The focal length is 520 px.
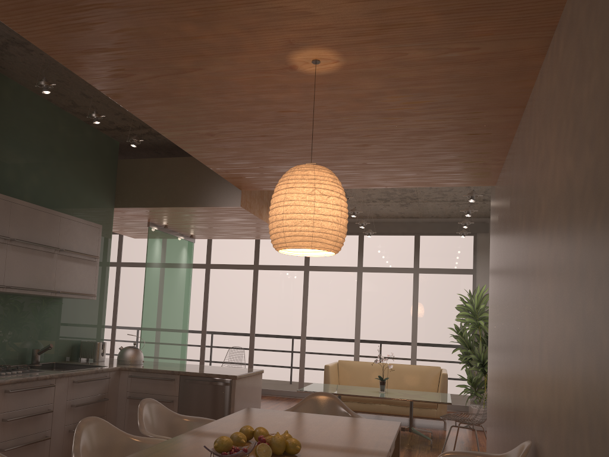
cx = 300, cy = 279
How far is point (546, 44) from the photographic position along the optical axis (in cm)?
254

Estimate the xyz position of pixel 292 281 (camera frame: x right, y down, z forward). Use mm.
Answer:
(-160, 43, 10038)

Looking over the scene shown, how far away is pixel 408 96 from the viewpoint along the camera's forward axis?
3.18m

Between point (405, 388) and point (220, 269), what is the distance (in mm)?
4400

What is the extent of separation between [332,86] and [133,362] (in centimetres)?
348

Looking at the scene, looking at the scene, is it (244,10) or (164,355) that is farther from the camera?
(164,355)

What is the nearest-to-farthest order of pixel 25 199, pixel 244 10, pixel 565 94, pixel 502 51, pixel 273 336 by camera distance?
pixel 565 94 < pixel 244 10 < pixel 502 51 < pixel 25 199 < pixel 273 336

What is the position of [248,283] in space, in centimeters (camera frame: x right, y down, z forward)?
(-102, 8, 1026)

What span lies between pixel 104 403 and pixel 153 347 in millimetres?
2241

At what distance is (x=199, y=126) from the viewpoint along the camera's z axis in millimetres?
3835

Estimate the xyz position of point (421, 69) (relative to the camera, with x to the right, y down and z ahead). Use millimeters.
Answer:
(654, -1133, 2840)

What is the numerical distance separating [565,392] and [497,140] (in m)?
2.33

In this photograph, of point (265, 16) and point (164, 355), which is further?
point (164, 355)

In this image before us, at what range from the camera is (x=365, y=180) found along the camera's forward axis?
16.6 feet

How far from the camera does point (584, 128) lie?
6.14 feet

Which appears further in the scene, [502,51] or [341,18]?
[502,51]

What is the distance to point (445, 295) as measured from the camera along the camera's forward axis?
9296mm

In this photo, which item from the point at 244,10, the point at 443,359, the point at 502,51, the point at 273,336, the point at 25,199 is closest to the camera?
the point at 244,10

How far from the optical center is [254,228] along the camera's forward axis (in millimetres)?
6940

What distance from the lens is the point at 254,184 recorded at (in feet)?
17.6

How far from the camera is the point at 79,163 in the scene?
216 inches

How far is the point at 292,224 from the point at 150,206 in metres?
3.83

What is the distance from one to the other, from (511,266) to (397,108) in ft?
4.53
